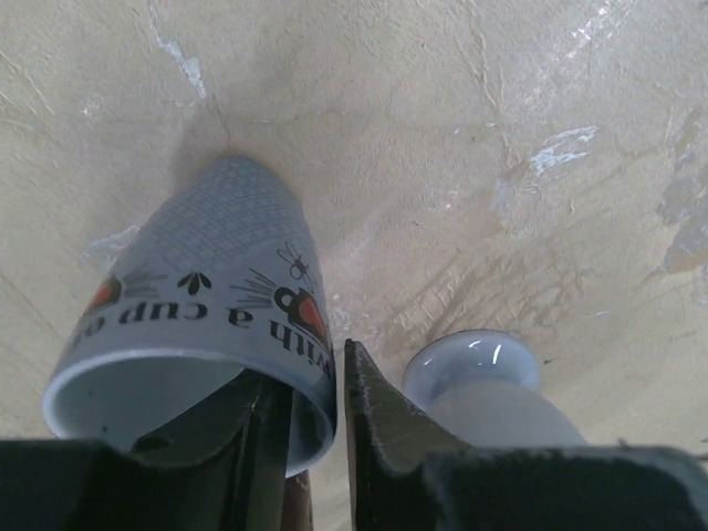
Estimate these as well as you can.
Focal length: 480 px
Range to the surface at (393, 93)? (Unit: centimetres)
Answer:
16.1 cm
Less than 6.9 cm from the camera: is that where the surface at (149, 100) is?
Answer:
No
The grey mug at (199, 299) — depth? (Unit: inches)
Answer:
4.0 in
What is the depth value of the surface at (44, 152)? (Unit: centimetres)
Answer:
16.6 cm
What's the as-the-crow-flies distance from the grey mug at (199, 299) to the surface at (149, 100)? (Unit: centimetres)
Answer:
9.3 cm
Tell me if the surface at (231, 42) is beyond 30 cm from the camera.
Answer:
No
